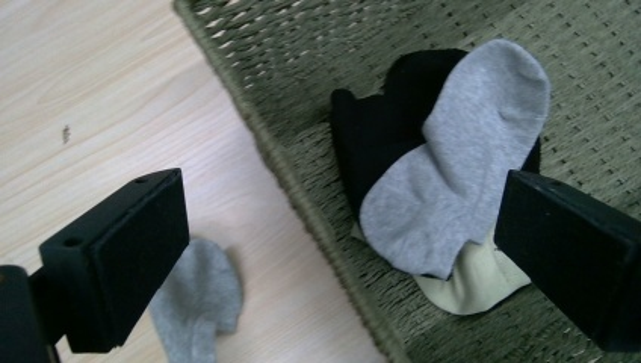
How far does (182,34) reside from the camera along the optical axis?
280mm

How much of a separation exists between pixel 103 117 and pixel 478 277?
30.7cm

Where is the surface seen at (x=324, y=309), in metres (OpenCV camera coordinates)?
(0.003, 0.091, 0.235)

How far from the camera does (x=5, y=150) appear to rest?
0.871 ft

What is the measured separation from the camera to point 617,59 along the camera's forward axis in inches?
10.17

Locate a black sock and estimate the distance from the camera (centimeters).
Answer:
(378, 120), 22.6 centimeters

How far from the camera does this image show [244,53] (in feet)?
0.67

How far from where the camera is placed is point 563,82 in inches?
10.09

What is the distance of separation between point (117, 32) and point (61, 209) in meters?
0.16

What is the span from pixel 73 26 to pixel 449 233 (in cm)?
34.8

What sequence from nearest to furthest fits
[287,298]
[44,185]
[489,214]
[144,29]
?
[489,214] < [287,298] < [44,185] < [144,29]

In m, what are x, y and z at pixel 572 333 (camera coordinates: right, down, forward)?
(0.171, 0.103, 0.221)

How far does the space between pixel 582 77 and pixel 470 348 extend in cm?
22.4

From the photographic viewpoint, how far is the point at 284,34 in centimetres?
21.1

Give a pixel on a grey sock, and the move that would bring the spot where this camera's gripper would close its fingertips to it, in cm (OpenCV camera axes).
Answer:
(454,174), offset (6.9, -0.6, 8.3)

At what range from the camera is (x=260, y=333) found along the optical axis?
0.766ft

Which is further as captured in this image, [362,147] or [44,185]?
[44,185]

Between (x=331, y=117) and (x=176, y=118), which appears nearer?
(x=331, y=117)

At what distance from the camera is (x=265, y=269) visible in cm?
24.2

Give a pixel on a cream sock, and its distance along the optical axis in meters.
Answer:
(473, 288), 0.209 meters
